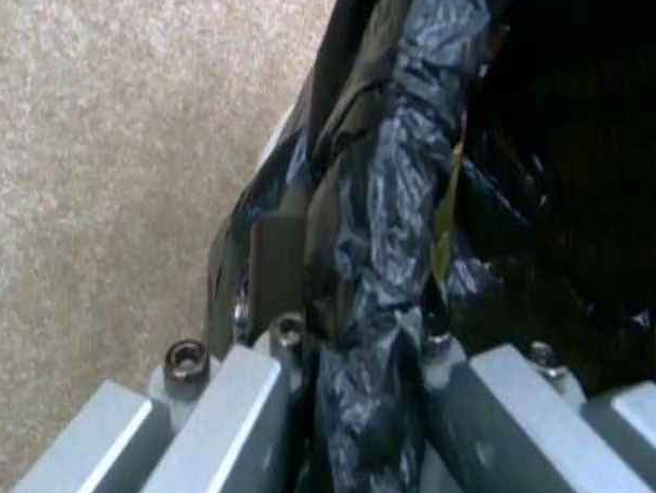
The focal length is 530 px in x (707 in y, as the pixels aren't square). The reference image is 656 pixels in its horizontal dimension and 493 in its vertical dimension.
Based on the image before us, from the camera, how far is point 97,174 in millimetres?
349

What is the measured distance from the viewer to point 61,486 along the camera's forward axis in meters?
0.067

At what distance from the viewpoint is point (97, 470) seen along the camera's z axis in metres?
0.070

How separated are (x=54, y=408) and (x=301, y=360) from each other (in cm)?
26.4

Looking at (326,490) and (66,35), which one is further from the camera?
(66,35)

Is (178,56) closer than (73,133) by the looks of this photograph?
No

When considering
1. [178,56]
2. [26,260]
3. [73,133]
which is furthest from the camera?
[178,56]

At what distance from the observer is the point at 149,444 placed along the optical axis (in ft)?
0.263

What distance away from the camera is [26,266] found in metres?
0.310

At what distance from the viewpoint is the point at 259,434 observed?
0.081 m

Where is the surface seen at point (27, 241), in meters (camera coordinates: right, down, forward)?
(-0.189, -0.002, 0.314)

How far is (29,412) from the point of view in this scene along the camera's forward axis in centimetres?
29.5

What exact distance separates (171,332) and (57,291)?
7.7 cm

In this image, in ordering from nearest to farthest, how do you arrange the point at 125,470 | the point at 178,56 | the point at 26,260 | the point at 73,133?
the point at 125,470 < the point at 26,260 < the point at 73,133 < the point at 178,56

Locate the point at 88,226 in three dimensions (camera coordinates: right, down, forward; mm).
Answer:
(-160, -10, 338)

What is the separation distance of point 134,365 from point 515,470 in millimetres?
301

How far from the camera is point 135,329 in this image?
34.2 cm

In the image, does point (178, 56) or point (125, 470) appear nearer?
point (125, 470)

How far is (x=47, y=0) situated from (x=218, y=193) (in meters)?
0.164

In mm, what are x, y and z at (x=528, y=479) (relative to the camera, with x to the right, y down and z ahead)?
(28, 24, 78)

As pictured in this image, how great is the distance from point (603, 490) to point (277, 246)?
0.232 ft

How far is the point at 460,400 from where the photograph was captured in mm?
93
